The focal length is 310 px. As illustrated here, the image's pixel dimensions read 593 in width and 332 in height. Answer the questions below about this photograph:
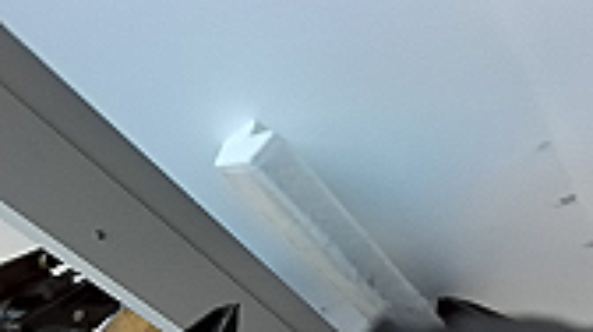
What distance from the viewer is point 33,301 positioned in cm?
29.0

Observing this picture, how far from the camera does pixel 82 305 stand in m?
0.303

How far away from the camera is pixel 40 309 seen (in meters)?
0.289

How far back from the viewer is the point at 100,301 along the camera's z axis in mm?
306
